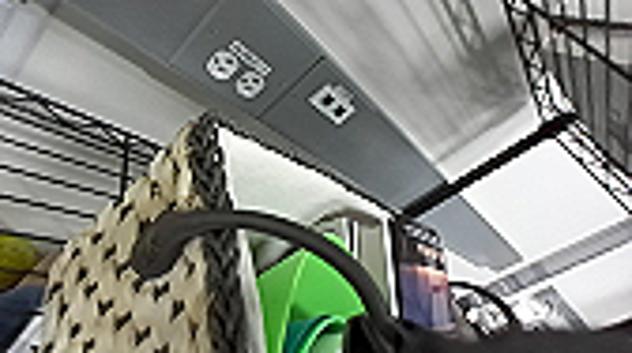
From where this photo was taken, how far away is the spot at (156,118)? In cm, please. ~46.2 centimetres
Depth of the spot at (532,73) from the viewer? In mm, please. ~564 millimetres
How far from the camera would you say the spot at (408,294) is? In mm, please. ~342 millimetres
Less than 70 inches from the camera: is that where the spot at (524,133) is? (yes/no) yes
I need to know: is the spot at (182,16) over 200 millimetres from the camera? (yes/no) yes
